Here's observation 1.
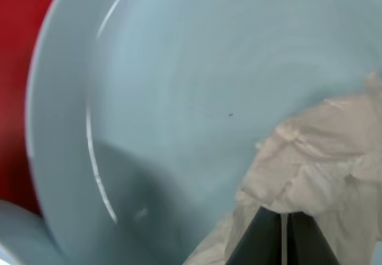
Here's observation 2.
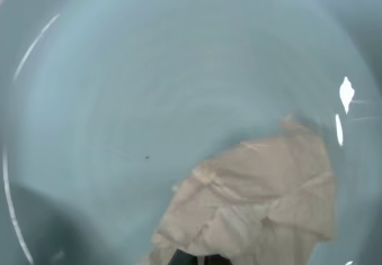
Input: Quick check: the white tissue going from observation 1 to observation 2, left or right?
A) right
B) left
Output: B
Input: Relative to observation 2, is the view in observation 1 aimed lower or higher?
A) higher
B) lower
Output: B
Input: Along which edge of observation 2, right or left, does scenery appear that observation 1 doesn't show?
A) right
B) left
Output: A
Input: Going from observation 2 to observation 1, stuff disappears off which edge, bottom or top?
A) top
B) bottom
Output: A
